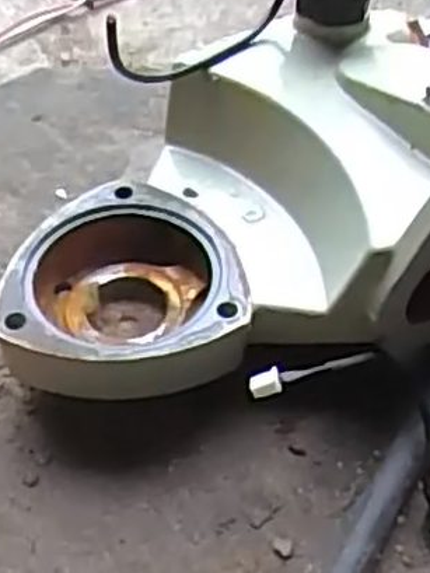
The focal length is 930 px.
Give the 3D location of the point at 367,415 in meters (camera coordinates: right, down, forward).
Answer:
(0.051, 0.043, 0.311)

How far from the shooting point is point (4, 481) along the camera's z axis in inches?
11.95

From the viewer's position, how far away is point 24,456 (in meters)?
0.309

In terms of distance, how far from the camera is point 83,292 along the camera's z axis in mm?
323

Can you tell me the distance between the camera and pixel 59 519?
297 mm

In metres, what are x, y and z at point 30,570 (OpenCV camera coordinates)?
(-0.057, 0.087, 0.287)

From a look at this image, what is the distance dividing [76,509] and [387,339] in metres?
0.113

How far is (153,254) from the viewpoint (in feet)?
1.089

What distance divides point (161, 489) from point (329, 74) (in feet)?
0.513

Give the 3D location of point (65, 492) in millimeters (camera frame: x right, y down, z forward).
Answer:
(-49, 67, 302)

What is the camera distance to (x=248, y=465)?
0.305m

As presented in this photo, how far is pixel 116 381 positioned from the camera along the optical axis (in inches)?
11.60

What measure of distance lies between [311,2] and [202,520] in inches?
7.32

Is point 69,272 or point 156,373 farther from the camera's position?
point 69,272

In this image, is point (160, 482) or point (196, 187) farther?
point (196, 187)

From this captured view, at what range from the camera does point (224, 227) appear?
1.069 ft

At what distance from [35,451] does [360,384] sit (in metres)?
0.111

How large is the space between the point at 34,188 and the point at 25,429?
10.6 centimetres

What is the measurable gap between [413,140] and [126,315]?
4.59 inches

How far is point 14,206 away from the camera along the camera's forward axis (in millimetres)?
369
